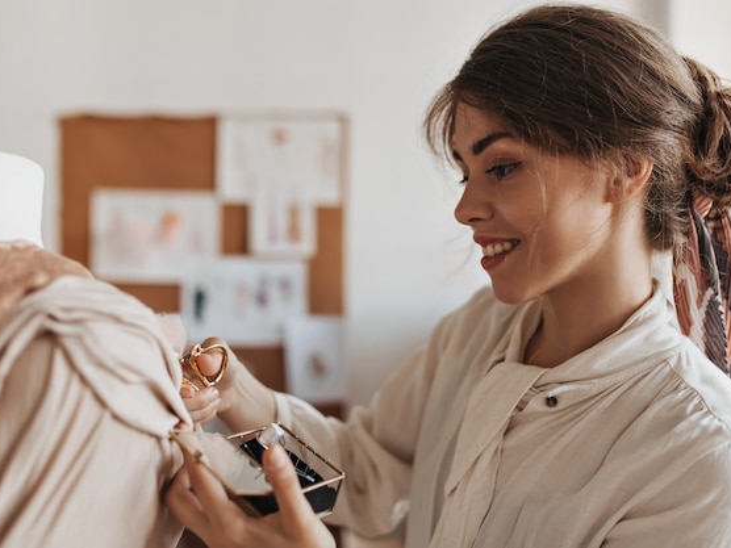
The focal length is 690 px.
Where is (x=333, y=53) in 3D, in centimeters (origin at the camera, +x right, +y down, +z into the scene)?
(-9, -64, 200)

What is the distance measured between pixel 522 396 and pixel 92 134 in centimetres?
162

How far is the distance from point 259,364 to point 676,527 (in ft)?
4.93

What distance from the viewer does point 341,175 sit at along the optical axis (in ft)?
6.70

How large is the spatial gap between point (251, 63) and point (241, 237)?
508mm

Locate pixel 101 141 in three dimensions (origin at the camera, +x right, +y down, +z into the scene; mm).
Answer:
(-780, -393, 2041)

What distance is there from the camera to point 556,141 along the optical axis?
0.81m

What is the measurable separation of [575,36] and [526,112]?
110 mm

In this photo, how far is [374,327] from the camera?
2.06 m

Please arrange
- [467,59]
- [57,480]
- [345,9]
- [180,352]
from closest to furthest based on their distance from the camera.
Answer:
1. [57,480]
2. [180,352]
3. [467,59]
4. [345,9]

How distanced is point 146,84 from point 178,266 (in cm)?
54

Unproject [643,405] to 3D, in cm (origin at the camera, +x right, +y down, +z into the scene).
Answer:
(33, 16, 82)

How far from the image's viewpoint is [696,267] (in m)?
0.92

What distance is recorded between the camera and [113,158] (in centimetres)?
204

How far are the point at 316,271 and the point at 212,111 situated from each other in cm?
56

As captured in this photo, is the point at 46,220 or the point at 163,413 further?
the point at 46,220

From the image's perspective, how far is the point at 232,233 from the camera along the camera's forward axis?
206cm

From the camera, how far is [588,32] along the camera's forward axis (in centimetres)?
81

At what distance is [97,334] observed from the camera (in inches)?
20.8

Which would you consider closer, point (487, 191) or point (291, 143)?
point (487, 191)

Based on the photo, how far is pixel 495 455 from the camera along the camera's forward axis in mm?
903

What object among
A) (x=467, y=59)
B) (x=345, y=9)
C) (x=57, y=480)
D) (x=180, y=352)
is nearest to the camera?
(x=57, y=480)
